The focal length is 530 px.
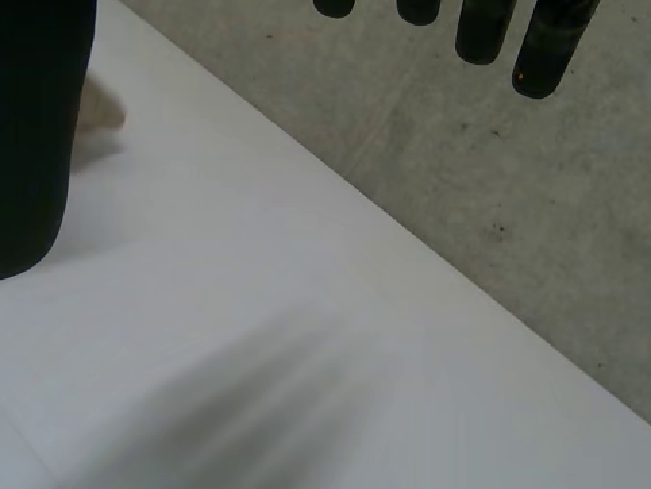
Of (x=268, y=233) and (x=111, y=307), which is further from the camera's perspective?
(x=268, y=233)

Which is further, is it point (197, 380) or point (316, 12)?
point (316, 12)

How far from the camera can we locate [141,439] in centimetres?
34.3

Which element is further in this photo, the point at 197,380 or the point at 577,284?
the point at 577,284

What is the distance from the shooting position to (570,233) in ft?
2.05

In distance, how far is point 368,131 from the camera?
71.3cm

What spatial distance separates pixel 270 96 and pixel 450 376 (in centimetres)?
47.0

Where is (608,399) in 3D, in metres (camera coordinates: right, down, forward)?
(0.324, 0.177, 0.624)

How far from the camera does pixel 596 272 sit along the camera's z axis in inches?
24.43

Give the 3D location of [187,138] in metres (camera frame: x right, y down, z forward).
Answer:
(-0.169, -0.129, 0.638)

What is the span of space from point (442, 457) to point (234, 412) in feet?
0.56

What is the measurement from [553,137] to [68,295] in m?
0.53

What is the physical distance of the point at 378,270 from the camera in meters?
0.60

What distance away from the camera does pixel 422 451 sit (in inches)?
16.99

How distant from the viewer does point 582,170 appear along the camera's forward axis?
0.60 meters

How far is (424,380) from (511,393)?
10.5cm

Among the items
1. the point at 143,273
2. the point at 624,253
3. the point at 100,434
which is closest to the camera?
the point at 100,434

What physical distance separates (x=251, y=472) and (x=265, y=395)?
6.2cm

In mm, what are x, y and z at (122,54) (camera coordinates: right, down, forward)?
(-285, -266, 722)

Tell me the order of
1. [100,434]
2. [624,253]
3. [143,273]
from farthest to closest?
[624,253] > [143,273] > [100,434]

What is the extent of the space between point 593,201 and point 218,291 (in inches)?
16.93

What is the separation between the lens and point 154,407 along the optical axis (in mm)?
363

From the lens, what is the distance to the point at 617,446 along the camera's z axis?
0.56 m
